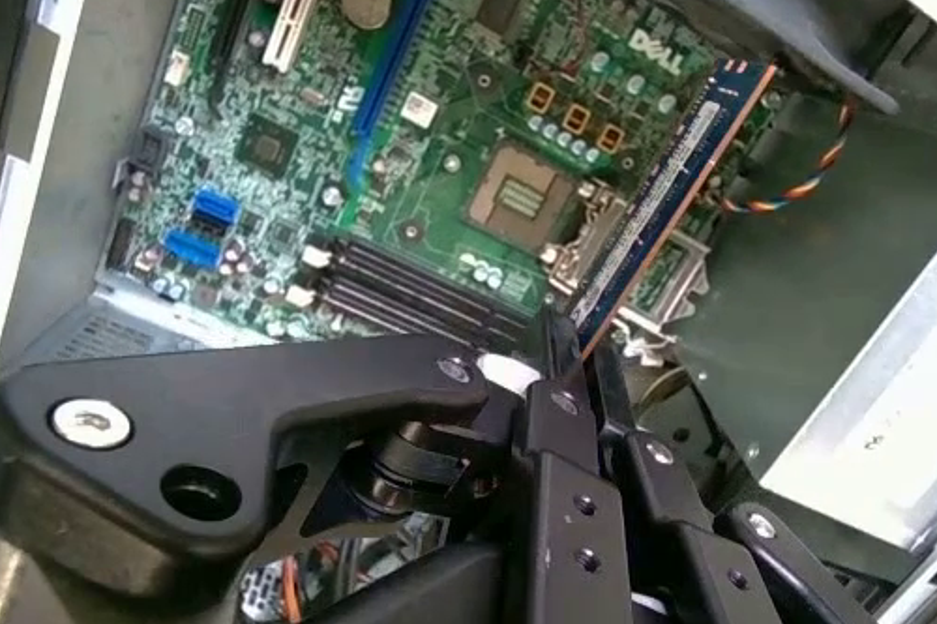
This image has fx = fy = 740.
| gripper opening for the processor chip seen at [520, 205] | 4.2 centimeters |
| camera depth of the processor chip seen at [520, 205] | 34.8 centimeters |
